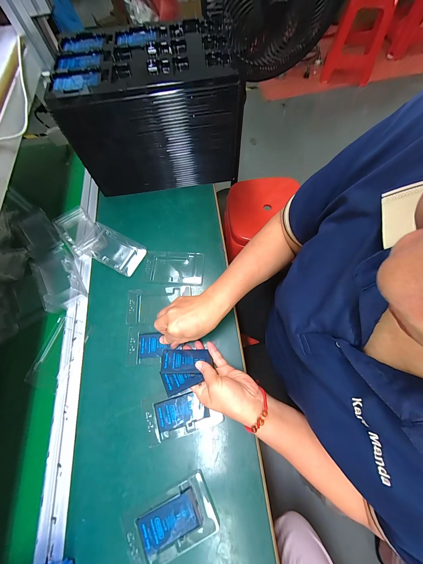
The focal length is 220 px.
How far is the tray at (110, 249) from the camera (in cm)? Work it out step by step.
Edge pixels: (92, 228), (145, 257)
Actual size ~ 13.3 cm
Size in pixels = sqrt((145 - 92)**2 + (257 - 228)**2) = 60 px
Distance from the camera = focal length * actual size / size in pixels = 220 * 13.3 / 60 = 48.8 cm
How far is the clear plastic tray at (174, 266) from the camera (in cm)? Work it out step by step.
Edge pixels: (144, 268), (203, 270)
Actual size ~ 12.6 cm
Size in pixels = sqrt((203 - 144)**2 + (270 - 268)**2) = 59 px
Distance from the camera = focal length * actual size / size in pixels = 220 * 12.6 / 59 = 47.0 cm
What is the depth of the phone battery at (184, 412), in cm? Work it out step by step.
Edge pixels: (157, 427), (207, 409)
Actual size ~ 8.9 cm
Size in pixels = sqrt((207 - 157)**2 + (427 - 409)**2) = 53 px
Distance from the camera = focal length * actual size / size in pixels = 220 * 8.9 / 53 = 36.9 cm
